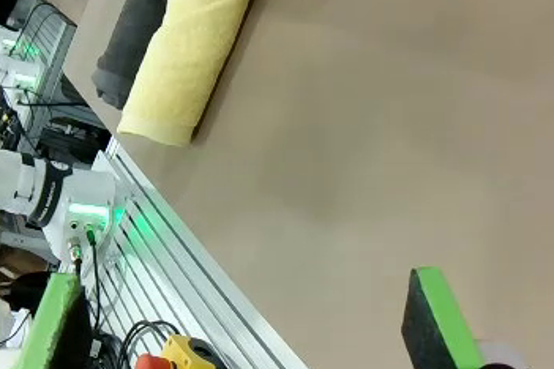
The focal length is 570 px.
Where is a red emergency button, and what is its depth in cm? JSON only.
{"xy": [171, 366], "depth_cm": 66.1}
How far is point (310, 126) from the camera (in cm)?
46.3
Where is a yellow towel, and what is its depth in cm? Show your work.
Position in the image: (187, 48)
Edge pixels: (154, 32), (226, 62)
Apparent size = sqrt((226 - 154)^2 + (62 - 32)^2) = 78 px
Real size ≈ 8.0 cm
Depth = focal length * real size / apparent size = 570 * 8.0 / 78 = 58.5 cm
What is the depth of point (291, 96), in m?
0.495
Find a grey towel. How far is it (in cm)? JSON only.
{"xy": [133, 22], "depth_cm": 69.2}
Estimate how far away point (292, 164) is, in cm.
46.9
